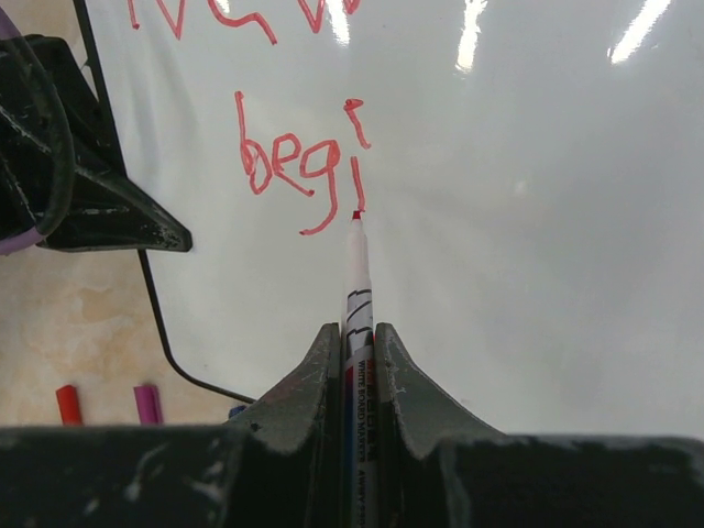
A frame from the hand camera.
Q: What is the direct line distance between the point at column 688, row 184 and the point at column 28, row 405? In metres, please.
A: My estimate is 0.454 m.
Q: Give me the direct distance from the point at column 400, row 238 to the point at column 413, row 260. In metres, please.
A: Straight line: 0.013 m.
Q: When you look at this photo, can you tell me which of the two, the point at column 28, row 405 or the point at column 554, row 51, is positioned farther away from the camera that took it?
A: The point at column 28, row 405.
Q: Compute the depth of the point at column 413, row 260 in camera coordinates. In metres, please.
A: 0.219 m, roughly.
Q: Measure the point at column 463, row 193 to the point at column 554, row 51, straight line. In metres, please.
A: About 0.060 m.
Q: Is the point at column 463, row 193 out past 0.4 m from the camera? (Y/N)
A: N
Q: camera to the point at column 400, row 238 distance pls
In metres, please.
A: That's 0.214 m.
